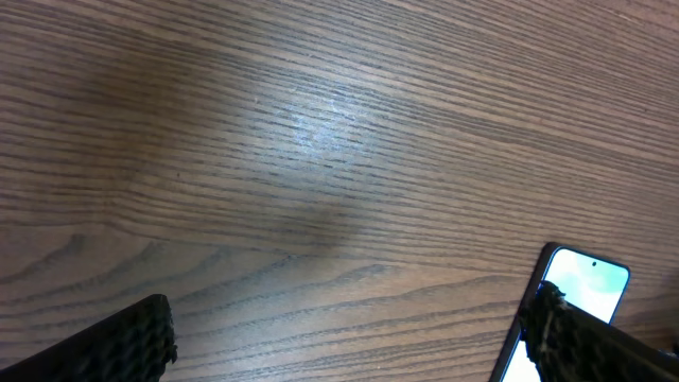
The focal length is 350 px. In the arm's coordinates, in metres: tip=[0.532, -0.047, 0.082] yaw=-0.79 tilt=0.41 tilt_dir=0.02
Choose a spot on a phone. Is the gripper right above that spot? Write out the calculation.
Phone: pixel (590, 277)
Spot straight below the gripper: (290, 231)
Error right in the image ~ 0.200 m
Error up in the image ~ -0.045 m
Image right, in the arm's axes = (cos(yaw), sin(yaw)) = (cos(-0.79), sin(-0.79)) = (0.704, -0.710)
Image up, in the arm's axes = (-sin(yaw), cos(yaw)) = (0.710, 0.704)
Move = error right * image right + error up * image up = 0.200 * (0.704, -0.710) + (-0.045) * (0.710, 0.704) = (0.109, -0.174) m
New position = tip + move = (0.532, -0.047) + (0.109, -0.174) = (0.641, -0.221) m
Length of the move = sqrt(0.109**2 + (-0.174)**2) = 0.205 m
Lined up (within 0.02 m)? 0.205 >= 0.02, so no
